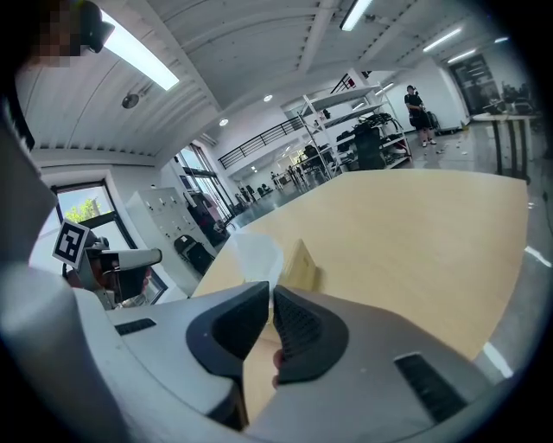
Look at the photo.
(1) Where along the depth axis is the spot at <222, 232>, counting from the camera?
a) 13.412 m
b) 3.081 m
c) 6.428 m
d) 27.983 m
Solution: b
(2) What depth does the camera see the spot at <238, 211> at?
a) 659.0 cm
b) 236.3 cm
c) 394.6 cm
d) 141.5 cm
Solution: c
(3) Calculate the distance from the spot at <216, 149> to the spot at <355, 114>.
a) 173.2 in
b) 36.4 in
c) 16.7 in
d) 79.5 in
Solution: a
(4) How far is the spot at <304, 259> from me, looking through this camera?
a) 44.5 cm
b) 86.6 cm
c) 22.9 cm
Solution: c
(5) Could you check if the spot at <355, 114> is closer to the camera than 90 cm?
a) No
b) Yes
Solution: a
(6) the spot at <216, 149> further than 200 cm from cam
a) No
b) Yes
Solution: b
